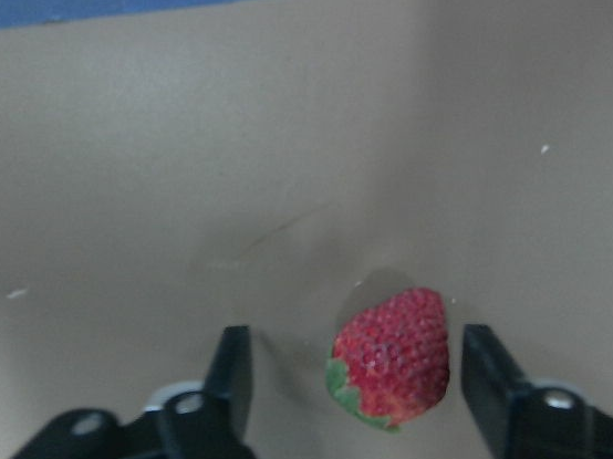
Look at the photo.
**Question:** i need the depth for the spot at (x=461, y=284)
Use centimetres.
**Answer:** It's 15.0 centimetres away.

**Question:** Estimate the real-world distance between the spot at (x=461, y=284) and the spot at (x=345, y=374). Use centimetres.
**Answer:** Looks like 4.5 centimetres.

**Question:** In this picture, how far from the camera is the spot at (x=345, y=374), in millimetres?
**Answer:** Its depth is about 132 millimetres.

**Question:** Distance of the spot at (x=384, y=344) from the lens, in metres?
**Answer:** 0.130 metres or so.

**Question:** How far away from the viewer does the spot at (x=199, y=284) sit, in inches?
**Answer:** Looks like 5.8 inches.

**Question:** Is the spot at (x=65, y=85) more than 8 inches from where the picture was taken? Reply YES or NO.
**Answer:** NO

